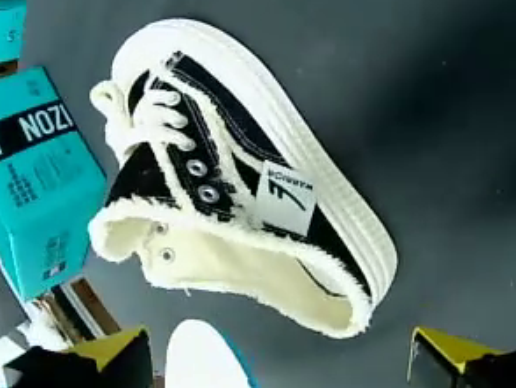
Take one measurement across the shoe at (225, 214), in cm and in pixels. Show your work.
Real size ≈ 13.7 cm
Edges: (187, 288), (289, 97)
Apparent size = √((289 − 187)² + (288 − 97)²) = 217 px
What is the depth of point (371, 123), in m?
0.206
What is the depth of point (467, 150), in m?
0.178
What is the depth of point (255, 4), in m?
0.217
